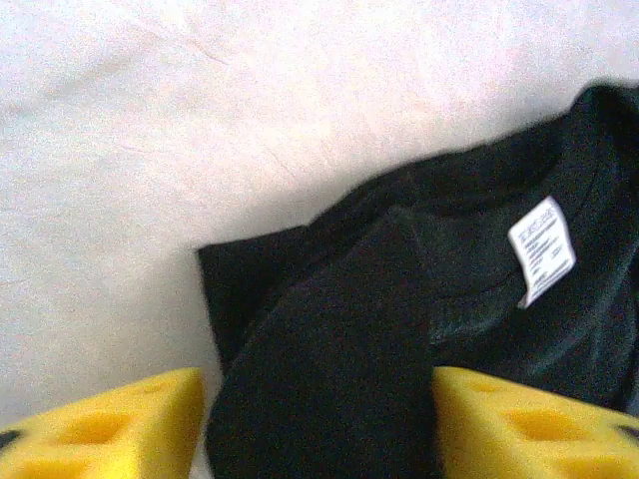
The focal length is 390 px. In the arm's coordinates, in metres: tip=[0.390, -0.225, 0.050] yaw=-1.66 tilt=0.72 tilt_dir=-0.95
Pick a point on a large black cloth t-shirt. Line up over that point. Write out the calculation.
Large black cloth t-shirt: at (330, 329)
Where the gripper would land: (317, 389)
Offset right in the picture ≈ -0.005 m (measured parallel to the ground, though from here the point appears right of the landing spot)
Offset up in the picture ≈ 0.017 m
Picture right, in the arm's axes = (cos(yaw), sin(yaw)) = (cos(-1.66), sin(-1.66)) = (-0.089, -0.996)
Picture up, in the arm's axes = (-sin(yaw), cos(yaw)) = (0.996, -0.089)
Move = offset right * picture right + offset up * picture up = -0.005 * (-0.089, -0.996) + 0.017 * (0.996, -0.089) = (0.017, 0.003) m
Goal = tip + move = (0.390, -0.225) + (0.017, 0.003) = (0.407, -0.222) m
Distance to move = sqrt(0.017^2 + 0.003^2) = 0.017 m
Lined up already (within 0.02 m)? 0.017 < 0.02, so yes
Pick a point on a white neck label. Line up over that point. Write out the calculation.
White neck label: at (542, 249)
Where the gripper would land: (317, 389)
Offset right in the picture ≈ 0.076 m
Offset up in the picture ≈ 0.032 m
Picture right, in the arm's axes = (cos(yaw), sin(yaw)) = (cos(-1.66), sin(-1.66)) = (-0.089, -0.996)
Picture up, in the arm's axes = (-sin(yaw), cos(yaw)) = (0.996, -0.089)
Move = offset right * picture right + offset up * picture up = 0.076 * (-0.089, -0.996) + 0.032 * (0.996, -0.089) = (0.025, -0.079) m
Goal = tip + move = (0.390, -0.225) + (0.025, -0.079) = (0.415, -0.304) m
Distance to move = sqrt(0.025^2 + (-0.079)^2) = 0.083 m
Lined up already (within 0.02 m)? 0.083 >= 0.02, so no
